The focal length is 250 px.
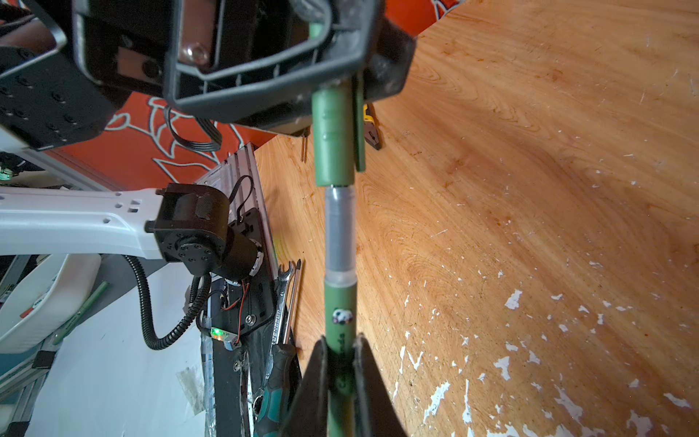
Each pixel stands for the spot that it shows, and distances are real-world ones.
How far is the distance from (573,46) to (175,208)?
0.566m

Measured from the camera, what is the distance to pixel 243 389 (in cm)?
29.0

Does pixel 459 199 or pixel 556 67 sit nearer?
pixel 459 199

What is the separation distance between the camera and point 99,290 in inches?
20.45

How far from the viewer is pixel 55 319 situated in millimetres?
498

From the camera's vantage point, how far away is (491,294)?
241 mm

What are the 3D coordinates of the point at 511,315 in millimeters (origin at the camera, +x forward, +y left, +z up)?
(227, -157, -91)

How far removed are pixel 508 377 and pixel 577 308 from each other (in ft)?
0.270

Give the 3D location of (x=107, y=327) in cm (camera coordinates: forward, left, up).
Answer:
(45.8, 43.7, -20.5)

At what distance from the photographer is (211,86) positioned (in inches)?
3.48

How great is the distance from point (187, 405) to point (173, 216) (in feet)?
0.760

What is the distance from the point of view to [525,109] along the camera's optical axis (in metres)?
0.330

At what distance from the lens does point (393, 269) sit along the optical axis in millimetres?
294

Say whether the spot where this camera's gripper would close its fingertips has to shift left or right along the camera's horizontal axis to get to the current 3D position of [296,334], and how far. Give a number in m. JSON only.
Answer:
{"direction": "left", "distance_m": 0.054}

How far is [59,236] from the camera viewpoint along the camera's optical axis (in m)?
0.242

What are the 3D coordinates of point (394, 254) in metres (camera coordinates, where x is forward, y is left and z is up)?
(0.303, -0.066, -0.050)

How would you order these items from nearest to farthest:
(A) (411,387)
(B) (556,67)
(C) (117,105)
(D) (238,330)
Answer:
(C) (117,105) → (A) (411,387) → (D) (238,330) → (B) (556,67)

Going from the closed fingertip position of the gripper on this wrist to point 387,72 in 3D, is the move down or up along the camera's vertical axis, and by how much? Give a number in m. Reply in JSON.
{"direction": "up", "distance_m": 0.091}

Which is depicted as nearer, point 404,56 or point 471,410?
point 404,56

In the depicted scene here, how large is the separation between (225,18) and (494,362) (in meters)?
0.288

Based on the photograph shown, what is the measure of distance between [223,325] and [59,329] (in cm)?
46.8

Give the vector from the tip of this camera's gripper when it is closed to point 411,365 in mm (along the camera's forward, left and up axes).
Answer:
(144, -70, -90)

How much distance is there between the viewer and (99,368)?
16.28 inches

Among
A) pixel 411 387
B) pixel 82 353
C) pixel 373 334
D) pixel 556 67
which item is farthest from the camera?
pixel 82 353

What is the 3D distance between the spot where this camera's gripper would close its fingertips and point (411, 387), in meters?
0.184

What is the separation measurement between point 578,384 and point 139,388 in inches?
20.52

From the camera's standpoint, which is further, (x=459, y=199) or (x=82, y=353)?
(x=82, y=353)
